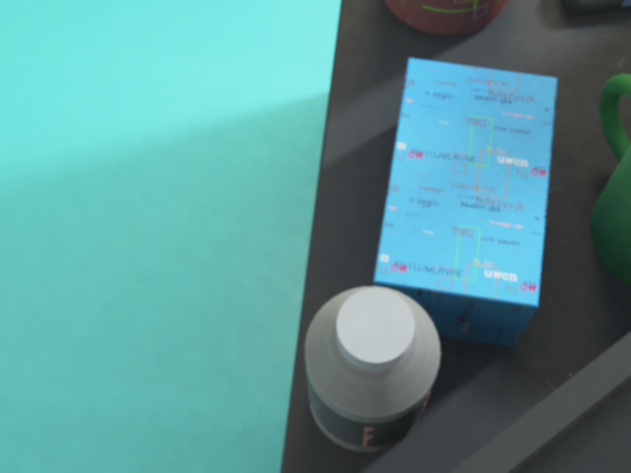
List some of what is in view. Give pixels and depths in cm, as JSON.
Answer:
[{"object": "bottle", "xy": [370, 367], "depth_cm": 37.3}]

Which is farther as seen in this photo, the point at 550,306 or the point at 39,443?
the point at 39,443

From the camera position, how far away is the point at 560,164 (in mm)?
527

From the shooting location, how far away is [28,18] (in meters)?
1.412

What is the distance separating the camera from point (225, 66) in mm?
1374

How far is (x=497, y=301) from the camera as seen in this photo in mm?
430

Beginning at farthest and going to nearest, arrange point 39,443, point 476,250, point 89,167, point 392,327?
point 89,167 > point 39,443 > point 476,250 > point 392,327

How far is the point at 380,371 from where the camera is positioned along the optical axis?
14.99 inches

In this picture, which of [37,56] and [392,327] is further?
[37,56]

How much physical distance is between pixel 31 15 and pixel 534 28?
40.65 inches

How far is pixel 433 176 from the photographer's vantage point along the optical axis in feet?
1.486

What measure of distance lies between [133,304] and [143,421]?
0.153m

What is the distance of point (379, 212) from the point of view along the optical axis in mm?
517

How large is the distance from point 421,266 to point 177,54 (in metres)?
1.016

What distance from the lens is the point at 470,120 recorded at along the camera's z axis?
46.4cm

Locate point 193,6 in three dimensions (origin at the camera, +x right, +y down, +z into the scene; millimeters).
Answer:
(-178, -337, 1415)

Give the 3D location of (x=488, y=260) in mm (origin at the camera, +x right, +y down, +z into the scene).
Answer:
(78, 11, 436)

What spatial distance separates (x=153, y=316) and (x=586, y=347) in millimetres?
823
